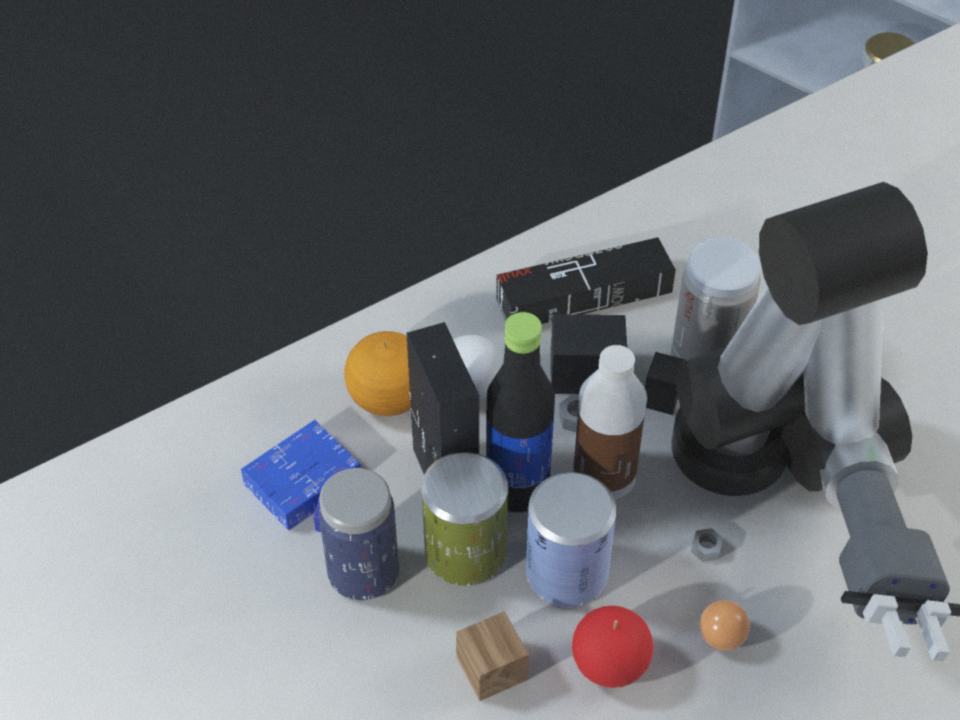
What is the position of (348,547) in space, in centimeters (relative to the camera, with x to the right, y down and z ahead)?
(-11.1, 15.8, 127.3)

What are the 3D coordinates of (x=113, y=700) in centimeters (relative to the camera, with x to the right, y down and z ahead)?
(-31.1, 28.9, 128.5)

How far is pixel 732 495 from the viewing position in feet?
4.634

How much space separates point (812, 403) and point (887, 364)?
0.244 meters

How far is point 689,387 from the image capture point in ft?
4.503

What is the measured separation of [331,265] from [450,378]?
1546 mm

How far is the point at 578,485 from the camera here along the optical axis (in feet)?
4.239

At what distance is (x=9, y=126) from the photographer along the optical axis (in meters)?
3.038

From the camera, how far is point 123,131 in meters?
3.029

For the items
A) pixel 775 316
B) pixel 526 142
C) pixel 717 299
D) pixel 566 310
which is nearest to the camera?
pixel 775 316

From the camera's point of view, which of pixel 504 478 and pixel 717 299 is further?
pixel 717 299

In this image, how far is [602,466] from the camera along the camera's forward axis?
1.372m

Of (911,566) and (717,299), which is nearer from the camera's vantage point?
(911,566)

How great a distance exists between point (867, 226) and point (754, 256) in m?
0.317

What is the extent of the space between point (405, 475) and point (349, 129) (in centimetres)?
171.0

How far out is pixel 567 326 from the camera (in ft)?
4.820

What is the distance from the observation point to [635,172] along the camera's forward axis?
2954mm
